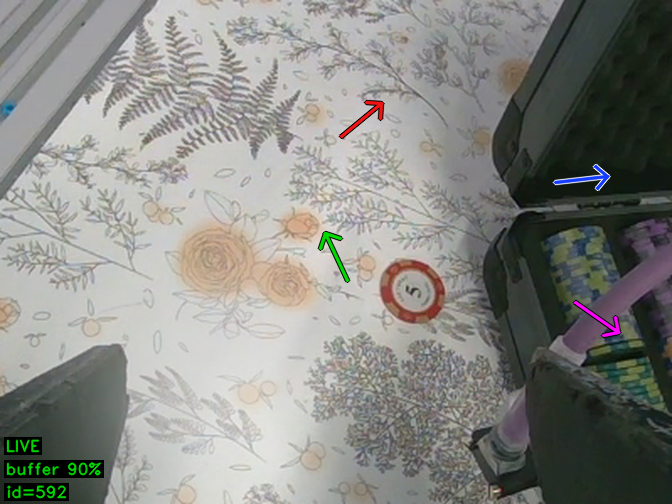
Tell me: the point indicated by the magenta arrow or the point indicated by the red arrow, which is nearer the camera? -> point indicated by the magenta arrow
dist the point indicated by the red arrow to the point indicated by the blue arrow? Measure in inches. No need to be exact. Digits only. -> 6
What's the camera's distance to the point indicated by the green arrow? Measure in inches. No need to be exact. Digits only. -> 17
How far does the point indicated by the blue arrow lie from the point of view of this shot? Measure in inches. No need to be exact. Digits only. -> 16
